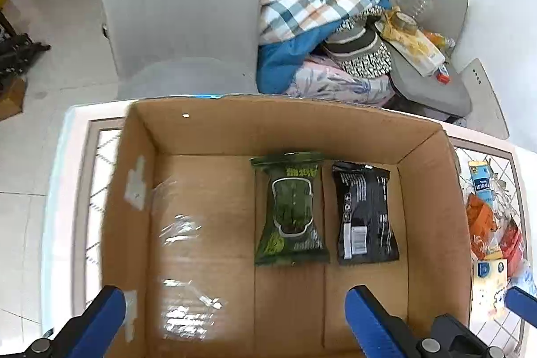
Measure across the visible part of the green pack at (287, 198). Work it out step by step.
Actual size ≈ 11.5 cm
Edges: (285, 154), (292, 263)
Size in the image = √((292 - 285)² + (263 - 154)²) = 109 px
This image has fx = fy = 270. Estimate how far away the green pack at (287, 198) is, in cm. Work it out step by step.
Distance = focal length × actual size / size in the image = 270 × 11.5 / 109 = 28.5 cm
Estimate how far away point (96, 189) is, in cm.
30.8
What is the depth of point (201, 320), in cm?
27.0
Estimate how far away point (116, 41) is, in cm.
55.7
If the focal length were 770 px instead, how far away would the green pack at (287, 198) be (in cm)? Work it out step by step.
Distance = focal length × actual size / size in the image = 770 × 11.5 / 109 = 81.2 cm
